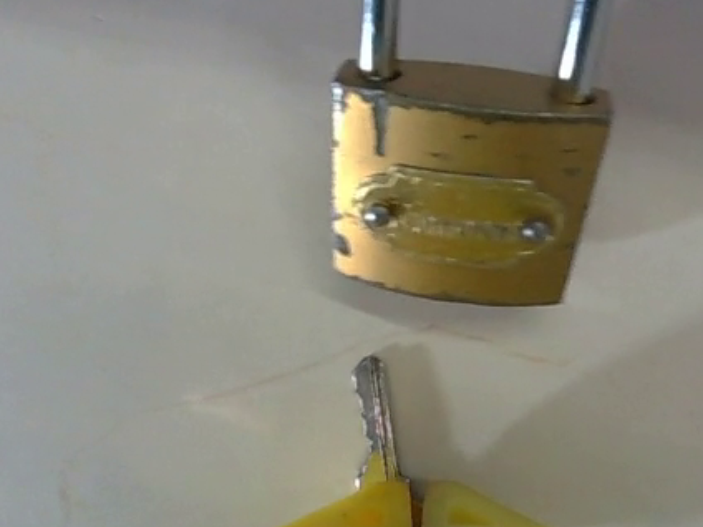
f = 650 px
<question>Checking: how far is the spot at column 425, row 10 from my camera right now? (Unit: mm)</question>
<answer>Approx. 88 millimeters.</answer>
<question>Tell me the distance from the camera to the spot at column 22, row 352. (Unit: mm)</question>
<answer>Approx. 102 millimeters.</answer>
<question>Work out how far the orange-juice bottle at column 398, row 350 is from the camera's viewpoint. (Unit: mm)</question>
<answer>I can't tell, because I don't see any orange-juice bottle.</answer>
<question>Next, the distance between the tiny silver key at column 377, row 420 and the spot at column 468, row 77. (Unit: mm)</question>
<answer>Approx. 50 millimeters.</answer>
<question>Can the camera see the small brass padlock right now? (Y/N)</question>
<answer>Y.</answer>
